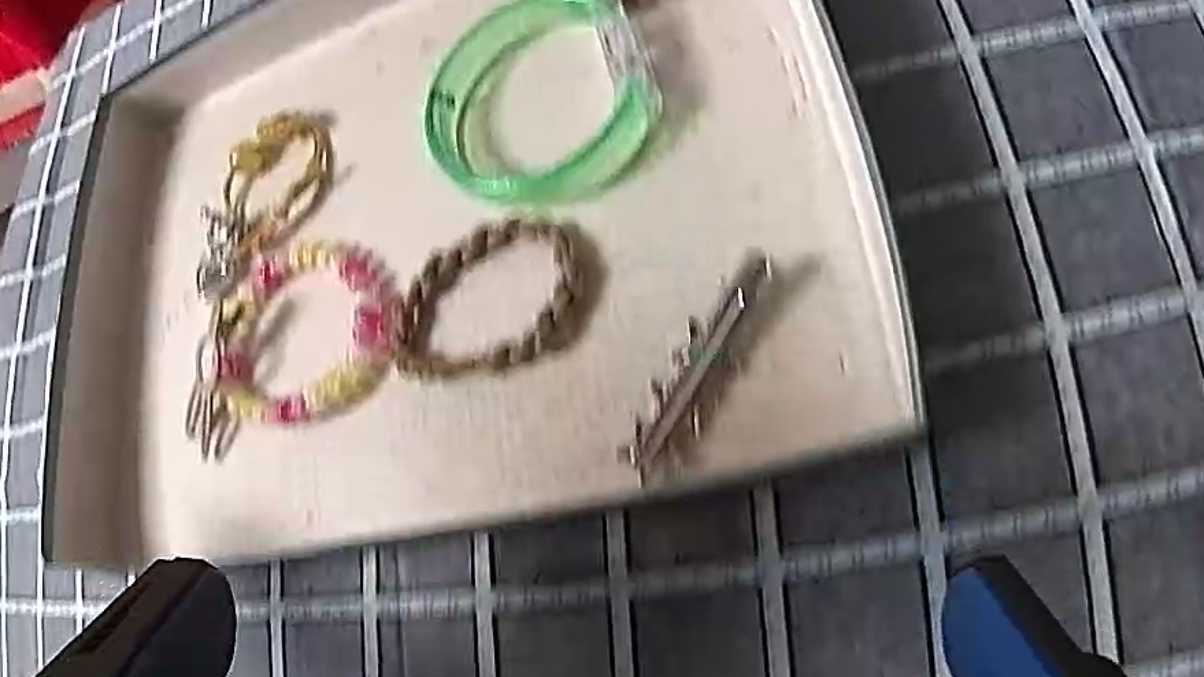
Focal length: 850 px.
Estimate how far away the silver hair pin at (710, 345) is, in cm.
21.6
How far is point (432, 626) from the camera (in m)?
0.224
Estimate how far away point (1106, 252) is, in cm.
18.1
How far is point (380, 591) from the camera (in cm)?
23.4
